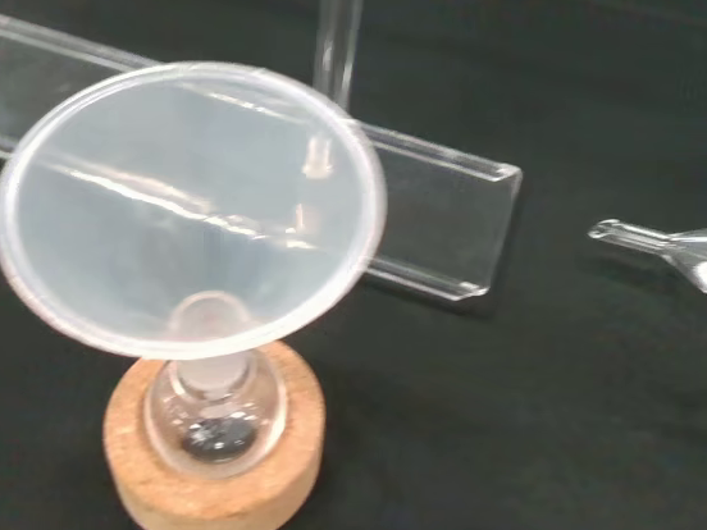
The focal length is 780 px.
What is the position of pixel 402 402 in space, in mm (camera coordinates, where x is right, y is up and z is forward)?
(21, -59, 333)

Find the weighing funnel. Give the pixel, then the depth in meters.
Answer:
(696, 257), 0.395 meters

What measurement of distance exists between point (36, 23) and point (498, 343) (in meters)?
0.346

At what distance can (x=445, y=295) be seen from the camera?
373 millimetres

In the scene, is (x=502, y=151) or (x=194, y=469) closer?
(x=194, y=469)

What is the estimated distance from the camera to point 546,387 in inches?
13.54

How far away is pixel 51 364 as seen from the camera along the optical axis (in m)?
0.330

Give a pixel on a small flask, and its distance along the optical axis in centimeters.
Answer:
(211, 415), 27.3 centimeters

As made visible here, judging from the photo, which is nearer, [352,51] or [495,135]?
[352,51]

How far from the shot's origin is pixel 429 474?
1.025 feet

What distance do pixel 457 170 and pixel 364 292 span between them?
0.104 meters

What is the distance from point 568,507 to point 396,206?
17.1cm

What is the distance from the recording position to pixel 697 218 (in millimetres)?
424

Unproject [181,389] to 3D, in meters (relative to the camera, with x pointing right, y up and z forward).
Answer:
(-0.060, -0.043, 0.273)

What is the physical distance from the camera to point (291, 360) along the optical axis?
0.308 meters

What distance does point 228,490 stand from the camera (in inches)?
10.59

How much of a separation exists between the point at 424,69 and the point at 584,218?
146 mm

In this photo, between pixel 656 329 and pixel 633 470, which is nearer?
pixel 633 470

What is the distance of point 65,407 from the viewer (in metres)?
0.318
